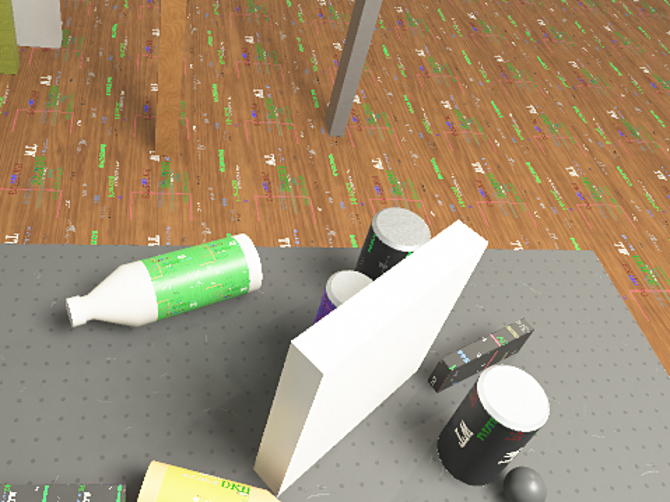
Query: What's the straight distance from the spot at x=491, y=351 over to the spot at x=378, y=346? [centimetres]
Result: 24.3 centimeters
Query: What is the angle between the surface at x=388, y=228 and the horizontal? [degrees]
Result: 1 deg
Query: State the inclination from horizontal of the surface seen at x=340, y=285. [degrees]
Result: 0 deg
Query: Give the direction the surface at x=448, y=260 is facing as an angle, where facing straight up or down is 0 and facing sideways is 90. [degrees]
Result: 0 deg
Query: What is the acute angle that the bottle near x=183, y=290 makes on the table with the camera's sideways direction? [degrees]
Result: 31 deg
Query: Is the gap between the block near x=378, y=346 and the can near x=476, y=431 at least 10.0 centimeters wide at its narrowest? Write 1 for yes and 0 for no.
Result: 0
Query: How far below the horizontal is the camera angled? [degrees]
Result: 46 deg
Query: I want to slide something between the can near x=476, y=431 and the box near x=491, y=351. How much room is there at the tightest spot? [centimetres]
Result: 3.8 centimeters
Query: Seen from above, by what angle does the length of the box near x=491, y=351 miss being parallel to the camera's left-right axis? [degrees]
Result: 33 deg
